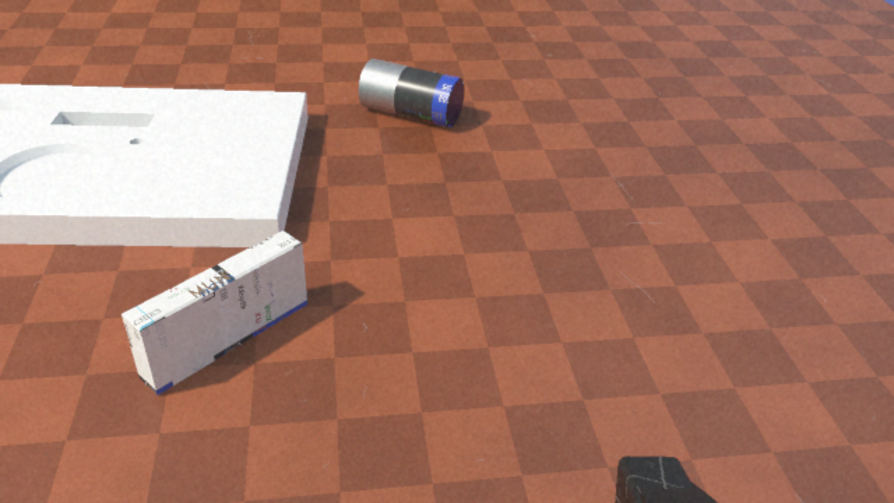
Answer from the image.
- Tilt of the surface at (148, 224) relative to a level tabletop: 89°
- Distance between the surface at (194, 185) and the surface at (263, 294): 8.1 centimetres
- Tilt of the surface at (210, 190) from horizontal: 0°
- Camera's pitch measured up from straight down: 52°
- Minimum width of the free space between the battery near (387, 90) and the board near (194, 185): 2.7 centimetres
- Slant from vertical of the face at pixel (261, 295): 0°
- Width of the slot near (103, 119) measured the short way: 1.3 centimetres
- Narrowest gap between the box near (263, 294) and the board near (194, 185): 2.9 centimetres
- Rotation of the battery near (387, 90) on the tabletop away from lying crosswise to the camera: 22°
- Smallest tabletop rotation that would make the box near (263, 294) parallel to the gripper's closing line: 49°
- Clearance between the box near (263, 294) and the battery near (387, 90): 13.9 centimetres
